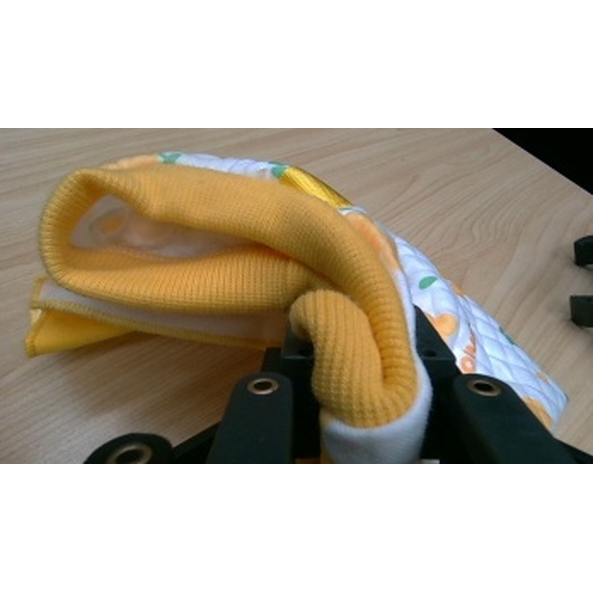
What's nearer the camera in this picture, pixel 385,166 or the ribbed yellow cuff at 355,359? ribbed yellow cuff at 355,359
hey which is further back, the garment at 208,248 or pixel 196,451 garment at 208,248
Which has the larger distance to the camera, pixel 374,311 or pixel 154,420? pixel 154,420
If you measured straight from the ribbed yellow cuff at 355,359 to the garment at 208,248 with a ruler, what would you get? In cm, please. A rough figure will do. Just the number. 5
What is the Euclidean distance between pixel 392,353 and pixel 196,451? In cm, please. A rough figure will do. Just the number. 4
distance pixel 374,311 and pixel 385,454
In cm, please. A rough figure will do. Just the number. 3
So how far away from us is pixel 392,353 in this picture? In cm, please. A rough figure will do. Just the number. 7
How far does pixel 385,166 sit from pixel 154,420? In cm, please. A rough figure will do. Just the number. 27
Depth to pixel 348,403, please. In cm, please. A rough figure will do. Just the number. 7
